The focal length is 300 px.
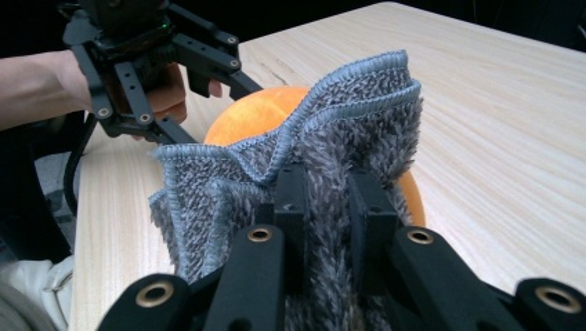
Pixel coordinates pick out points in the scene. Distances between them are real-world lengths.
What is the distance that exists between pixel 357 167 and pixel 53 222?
523 mm

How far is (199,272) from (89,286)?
0.175 metres

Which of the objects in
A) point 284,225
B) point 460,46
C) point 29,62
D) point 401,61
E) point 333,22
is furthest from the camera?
point 333,22

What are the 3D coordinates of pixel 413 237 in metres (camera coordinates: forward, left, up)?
(0.068, -0.028, -0.017)

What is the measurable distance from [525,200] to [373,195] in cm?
21.8

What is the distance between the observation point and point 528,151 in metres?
0.265

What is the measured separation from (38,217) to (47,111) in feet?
0.695

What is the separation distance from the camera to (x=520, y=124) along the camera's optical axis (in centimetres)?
29.2

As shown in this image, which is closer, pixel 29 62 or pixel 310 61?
pixel 29 62

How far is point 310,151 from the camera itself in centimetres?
9.6

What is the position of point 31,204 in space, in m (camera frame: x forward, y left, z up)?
(0.404, 0.355, -0.054)

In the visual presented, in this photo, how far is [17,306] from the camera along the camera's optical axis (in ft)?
0.933

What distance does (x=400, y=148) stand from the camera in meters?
0.098

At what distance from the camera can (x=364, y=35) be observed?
50.5cm

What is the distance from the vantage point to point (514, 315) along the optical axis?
5.5 cm

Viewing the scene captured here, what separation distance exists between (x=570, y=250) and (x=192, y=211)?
0.239 m

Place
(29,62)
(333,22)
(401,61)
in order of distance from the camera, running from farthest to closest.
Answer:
(333,22)
(29,62)
(401,61)

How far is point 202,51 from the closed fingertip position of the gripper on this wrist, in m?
0.172

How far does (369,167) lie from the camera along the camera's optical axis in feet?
0.325

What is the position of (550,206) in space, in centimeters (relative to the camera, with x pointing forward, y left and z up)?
(22.2, -19.2, -3.0)

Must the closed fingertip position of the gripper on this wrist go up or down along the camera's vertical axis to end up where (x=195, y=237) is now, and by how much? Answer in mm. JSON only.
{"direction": "down", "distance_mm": 18}

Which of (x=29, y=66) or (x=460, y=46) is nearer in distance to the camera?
(x=29, y=66)

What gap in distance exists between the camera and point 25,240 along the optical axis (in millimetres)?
416

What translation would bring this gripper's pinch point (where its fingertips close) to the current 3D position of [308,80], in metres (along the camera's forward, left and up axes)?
(0.297, -0.013, 0.122)

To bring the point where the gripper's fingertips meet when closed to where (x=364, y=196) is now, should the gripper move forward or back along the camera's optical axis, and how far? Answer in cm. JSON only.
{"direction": "back", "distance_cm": 3.5}

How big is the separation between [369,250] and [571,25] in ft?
5.515

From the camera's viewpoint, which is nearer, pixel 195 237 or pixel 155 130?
pixel 195 237
